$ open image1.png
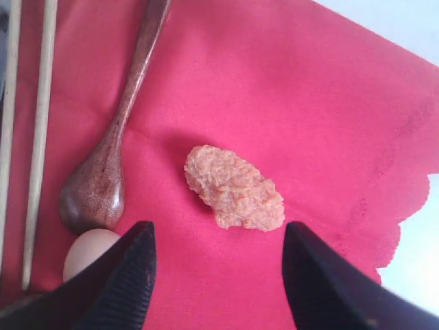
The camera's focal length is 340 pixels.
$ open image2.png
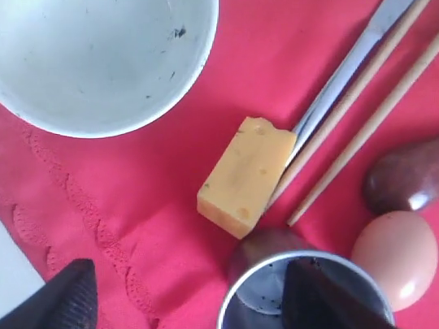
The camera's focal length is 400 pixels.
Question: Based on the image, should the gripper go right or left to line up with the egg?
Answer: right

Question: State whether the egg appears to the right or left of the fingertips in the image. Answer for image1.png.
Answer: left

